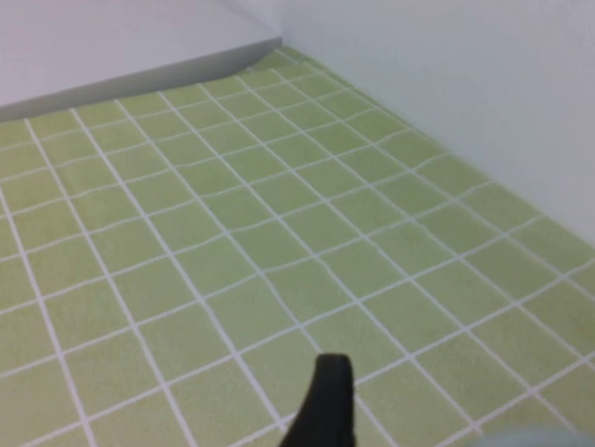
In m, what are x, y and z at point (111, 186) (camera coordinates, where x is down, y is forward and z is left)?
(-0.031, 0.491, 0.154)

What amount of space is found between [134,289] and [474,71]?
1.042 feet

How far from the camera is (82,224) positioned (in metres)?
0.451

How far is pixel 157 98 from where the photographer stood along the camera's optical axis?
0.620m

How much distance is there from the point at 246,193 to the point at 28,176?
186mm

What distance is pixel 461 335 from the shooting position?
36.9 cm

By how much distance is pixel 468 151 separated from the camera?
524 mm

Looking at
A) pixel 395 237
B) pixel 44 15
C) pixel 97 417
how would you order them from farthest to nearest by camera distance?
pixel 44 15 > pixel 395 237 > pixel 97 417

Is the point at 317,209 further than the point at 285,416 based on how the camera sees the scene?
Yes

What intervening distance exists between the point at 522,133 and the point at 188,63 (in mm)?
361

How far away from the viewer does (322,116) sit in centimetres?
59.2

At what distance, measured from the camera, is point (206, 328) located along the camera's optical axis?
14.55 inches

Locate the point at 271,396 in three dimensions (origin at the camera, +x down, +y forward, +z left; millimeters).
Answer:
(97, 331, 15)

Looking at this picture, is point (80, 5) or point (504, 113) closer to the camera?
point (504, 113)

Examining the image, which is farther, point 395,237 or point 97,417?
point 395,237

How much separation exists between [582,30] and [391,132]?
19.7 centimetres

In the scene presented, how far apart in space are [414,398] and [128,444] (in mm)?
156

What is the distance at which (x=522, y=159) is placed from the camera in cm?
47.6

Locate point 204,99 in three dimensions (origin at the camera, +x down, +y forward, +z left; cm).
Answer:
(-13.0, 61.9, 9.7)

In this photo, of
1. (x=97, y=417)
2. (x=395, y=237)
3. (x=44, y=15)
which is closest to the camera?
(x=97, y=417)

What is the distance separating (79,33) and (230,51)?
0.177 metres

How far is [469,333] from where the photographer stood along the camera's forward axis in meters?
0.370

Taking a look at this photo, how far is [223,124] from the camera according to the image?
1.897 feet
